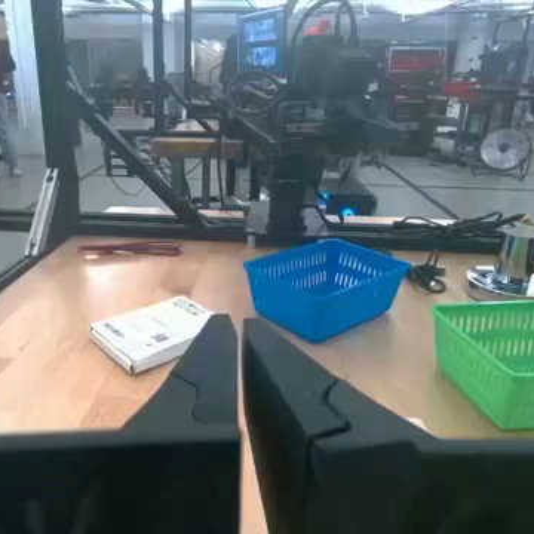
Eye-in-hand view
The blue bin width (cm)? Return JSON.

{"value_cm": 17.0}

how far away is the blue bin from the camera in this shot
Answer in cm. Return JSON.

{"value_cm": 57.7}

